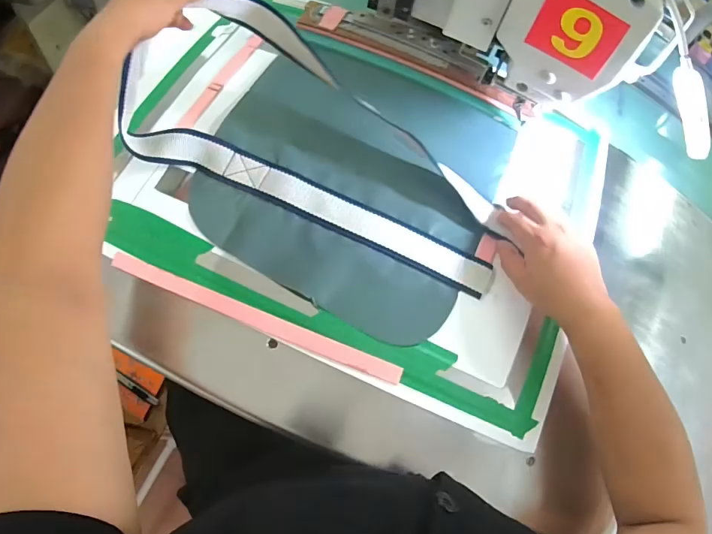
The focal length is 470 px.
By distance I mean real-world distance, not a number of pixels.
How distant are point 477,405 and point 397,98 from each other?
337 mm

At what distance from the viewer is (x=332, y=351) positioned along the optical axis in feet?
1.272

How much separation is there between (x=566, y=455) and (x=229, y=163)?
0.442 metres

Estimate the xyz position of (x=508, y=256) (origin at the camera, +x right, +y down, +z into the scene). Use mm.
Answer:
(143, -12, 421)

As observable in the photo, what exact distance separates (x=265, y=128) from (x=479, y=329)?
28.6 cm

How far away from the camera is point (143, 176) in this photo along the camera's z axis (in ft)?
1.389

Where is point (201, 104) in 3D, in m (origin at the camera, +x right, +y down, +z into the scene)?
(-0.162, -0.178, 0.458)

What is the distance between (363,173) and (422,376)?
20.2 cm

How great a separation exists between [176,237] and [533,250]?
1.048 feet

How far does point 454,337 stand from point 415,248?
0.090 m

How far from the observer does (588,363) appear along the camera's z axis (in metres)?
0.350

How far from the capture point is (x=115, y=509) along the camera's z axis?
0.174 m

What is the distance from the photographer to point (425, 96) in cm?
50.1

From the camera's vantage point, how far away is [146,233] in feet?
1.322

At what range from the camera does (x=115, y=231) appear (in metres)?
0.400

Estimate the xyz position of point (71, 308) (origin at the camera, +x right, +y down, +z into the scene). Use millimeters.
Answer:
(-156, 20, 219)

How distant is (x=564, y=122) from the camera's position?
513 millimetres

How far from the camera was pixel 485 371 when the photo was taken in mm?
402

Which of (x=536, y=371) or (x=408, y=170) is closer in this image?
(x=536, y=371)
